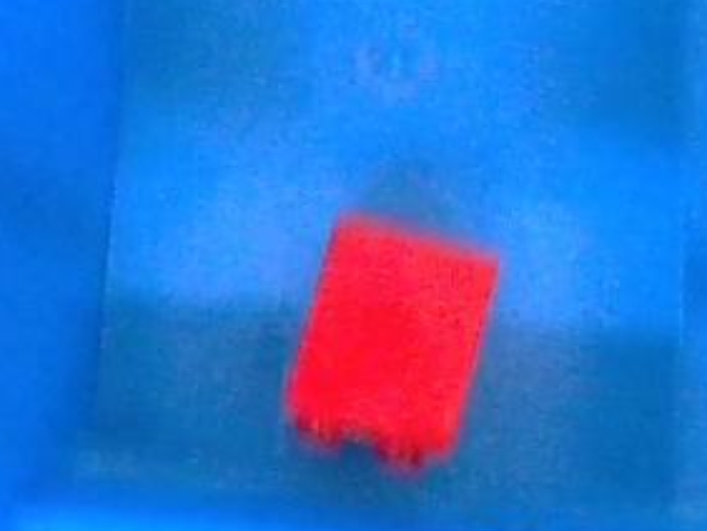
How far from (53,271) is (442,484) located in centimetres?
9.4

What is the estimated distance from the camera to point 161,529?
164mm

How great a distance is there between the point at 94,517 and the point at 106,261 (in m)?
0.071

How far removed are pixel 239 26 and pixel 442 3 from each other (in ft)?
0.152

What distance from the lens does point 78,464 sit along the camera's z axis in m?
0.203

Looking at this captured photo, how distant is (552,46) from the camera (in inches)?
8.90

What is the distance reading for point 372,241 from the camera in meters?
0.188

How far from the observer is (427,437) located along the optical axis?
0.183m

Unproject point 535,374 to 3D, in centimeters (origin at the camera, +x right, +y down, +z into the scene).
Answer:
(3.7, 2.3, 21.8)

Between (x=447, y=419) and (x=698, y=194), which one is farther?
(x=698, y=194)

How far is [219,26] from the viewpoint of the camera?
0.225 m

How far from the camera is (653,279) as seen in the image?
0.720 ft

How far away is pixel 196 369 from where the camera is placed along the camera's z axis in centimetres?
21.7

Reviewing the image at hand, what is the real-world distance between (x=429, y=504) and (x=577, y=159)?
3.19 inches

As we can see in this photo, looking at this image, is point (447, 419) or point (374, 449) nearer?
point (447, 419)

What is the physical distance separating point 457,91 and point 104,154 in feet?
0.263

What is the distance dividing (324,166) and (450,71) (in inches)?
1.39

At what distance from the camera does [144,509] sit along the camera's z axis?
0.177m

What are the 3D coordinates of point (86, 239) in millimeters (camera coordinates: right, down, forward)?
(-56, -5, 201)

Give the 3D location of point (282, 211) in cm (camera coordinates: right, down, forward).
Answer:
(-1.7, -1.2, 22.1)

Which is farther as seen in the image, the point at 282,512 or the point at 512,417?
the point at 512,417
